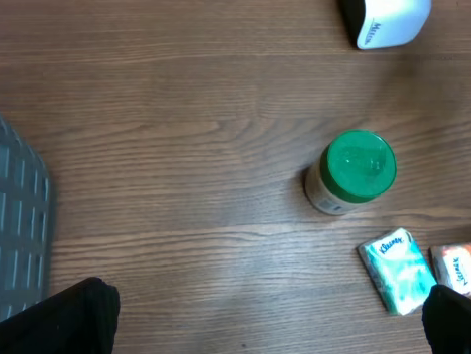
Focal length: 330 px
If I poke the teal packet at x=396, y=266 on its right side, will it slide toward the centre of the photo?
Yes
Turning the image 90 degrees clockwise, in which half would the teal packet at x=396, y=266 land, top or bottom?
Bottom
